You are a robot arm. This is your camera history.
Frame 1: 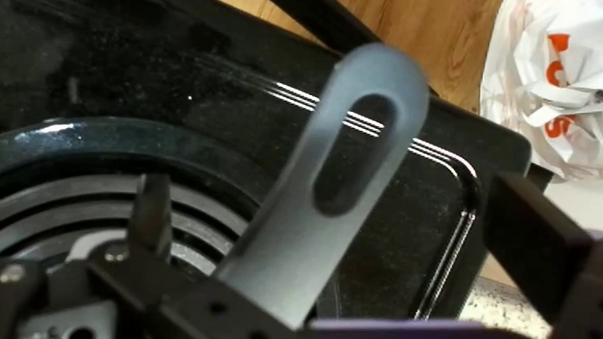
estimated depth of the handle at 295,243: 17.3 centimeters.
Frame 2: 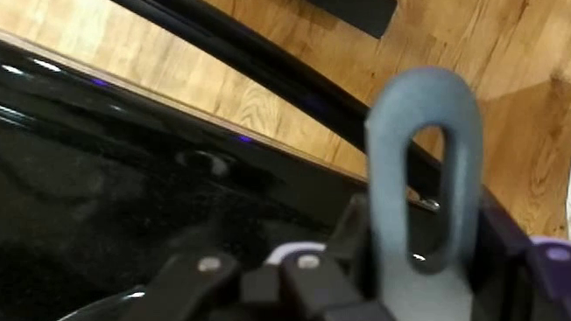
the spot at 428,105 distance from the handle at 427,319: 5.4 centimeters.
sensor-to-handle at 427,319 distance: 15.8 centimeters.
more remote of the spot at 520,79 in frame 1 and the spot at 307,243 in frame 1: The spot at 520,79 in frame 1.
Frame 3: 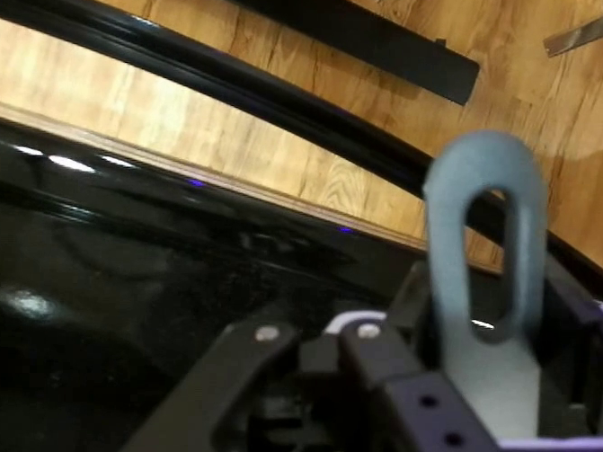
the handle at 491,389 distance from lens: 15.1 centimeters.
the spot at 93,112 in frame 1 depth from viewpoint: 23.8 centimeters.
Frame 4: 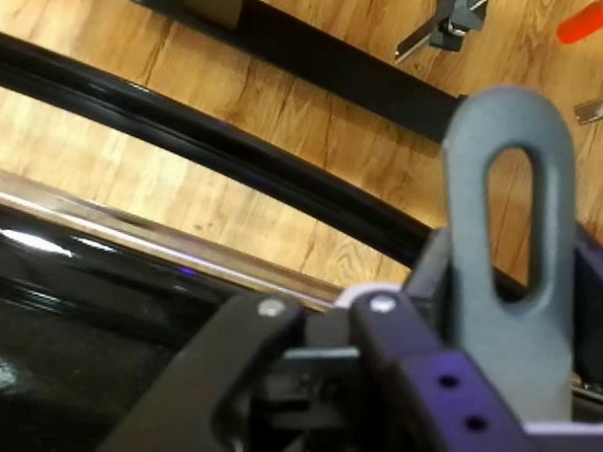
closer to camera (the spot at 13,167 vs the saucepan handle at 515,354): The saucepan handle at 515,354.
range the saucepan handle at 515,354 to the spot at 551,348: 0.8 centimeters.
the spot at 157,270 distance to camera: 25.9 centimeters.
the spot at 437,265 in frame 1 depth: 31.9 centimeters.
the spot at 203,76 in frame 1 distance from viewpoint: 25.1 centimeters.
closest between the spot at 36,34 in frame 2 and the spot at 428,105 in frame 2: The spot at 428,105 in frame 2.
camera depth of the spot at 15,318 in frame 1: 9.1 centimeters.
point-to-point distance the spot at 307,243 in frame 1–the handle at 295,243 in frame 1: 0.4 centimeters.
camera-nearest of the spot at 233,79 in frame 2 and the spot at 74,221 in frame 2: The spot at 74,221 in frame 2.
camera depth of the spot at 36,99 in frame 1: 22.8 centimeters.
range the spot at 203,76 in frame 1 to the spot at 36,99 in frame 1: 7.1 centimeters.
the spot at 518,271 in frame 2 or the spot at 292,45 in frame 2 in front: The spot at 518,271 in frame 2.
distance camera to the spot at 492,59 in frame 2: 131.9 centimeters.
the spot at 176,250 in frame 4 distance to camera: 29.7 centimeters.
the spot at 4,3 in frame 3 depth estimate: 31.9 centimeters.
